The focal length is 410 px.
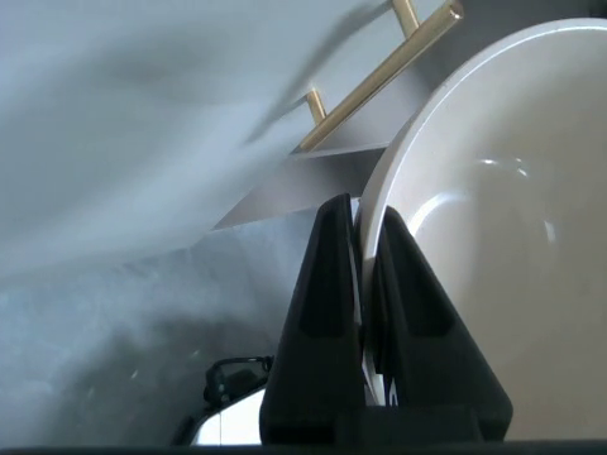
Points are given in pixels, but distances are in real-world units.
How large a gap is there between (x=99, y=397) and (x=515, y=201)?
70.2 cm

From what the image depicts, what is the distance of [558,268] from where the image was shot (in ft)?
0.540

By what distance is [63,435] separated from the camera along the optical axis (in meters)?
0.630

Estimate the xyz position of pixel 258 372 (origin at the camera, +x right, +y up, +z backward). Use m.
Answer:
(-0.063, -0.206, -0.588)

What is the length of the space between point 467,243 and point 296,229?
0.755 m

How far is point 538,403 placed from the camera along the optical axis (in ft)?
0.492

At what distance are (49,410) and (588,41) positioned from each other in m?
0.763

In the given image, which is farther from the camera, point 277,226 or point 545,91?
point 277,226

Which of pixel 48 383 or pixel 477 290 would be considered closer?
pixel 477 290

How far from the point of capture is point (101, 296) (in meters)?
0.694

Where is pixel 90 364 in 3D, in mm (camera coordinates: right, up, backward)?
(-336, -217, -667)

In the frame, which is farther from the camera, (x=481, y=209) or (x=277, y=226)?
(x=277, y=226)

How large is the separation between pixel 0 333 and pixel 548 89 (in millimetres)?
738

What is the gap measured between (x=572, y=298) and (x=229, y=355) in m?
0.703

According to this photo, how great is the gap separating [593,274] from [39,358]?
2.366 feet

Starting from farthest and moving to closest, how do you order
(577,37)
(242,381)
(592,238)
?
(242,381) → (592,238) → (577,37)

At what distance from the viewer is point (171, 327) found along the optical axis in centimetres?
74.1

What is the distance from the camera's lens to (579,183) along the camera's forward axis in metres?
0.158

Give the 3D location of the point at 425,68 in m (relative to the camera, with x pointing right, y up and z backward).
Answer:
(0.190, 0.248, -0.635)

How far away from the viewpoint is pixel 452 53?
65.8cm

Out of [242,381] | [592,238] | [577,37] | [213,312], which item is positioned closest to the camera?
[577,37]

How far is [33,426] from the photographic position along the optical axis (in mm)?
615

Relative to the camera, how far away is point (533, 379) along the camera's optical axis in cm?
15.6
